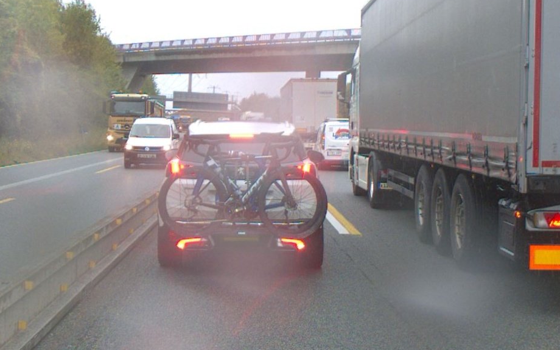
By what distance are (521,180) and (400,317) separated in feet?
4.77

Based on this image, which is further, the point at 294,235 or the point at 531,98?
the point at 294,235

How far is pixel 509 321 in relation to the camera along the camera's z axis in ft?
26.3

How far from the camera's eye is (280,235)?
9.47m

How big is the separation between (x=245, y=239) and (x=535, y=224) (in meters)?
2.80

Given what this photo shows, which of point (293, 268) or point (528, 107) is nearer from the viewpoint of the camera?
point (528, 107)

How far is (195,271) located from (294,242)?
98 centimetres

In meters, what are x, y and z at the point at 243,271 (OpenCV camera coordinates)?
(-0.35, 0.88, 9.47)

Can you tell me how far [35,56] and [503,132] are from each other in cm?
4766

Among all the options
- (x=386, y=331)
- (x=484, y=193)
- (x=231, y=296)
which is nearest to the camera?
(x=386, y=331)

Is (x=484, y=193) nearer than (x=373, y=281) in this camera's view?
Yes

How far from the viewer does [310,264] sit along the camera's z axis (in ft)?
33.6

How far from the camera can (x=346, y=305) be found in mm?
9236

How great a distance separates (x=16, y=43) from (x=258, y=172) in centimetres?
4526

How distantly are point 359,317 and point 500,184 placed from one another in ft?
5.10

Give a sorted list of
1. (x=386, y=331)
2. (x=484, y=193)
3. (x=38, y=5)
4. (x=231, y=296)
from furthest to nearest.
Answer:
(x=38, y=5) → (x=231, y=296) → (x=484, y=193) → (x=386, y=331)

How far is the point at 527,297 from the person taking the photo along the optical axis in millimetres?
8136

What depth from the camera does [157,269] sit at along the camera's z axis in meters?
10.8

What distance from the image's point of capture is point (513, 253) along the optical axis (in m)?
8.05

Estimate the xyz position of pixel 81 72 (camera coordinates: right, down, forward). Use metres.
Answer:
(-14.78, -7.31, 73.03)

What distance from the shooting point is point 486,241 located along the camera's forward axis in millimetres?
8052

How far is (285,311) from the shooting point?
9300 mm

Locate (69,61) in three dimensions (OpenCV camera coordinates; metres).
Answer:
(-14.80, -7.58, 68.80)
